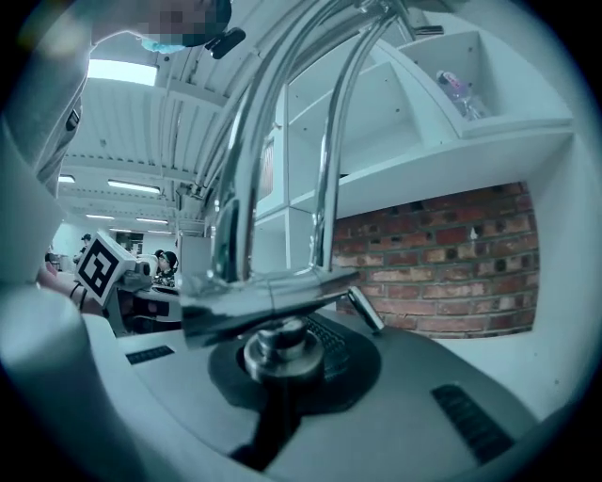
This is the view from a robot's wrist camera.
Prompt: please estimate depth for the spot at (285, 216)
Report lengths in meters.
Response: 0.429 m.

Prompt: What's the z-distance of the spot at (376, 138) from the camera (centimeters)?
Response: 43.3 cm.

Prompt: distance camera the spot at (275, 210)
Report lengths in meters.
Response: 0.430 m.

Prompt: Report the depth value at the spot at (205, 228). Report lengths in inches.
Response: 107.0 in.

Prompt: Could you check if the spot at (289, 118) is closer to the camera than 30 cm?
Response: No.

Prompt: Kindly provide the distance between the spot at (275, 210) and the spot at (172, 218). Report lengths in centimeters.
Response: 397.6 cm.

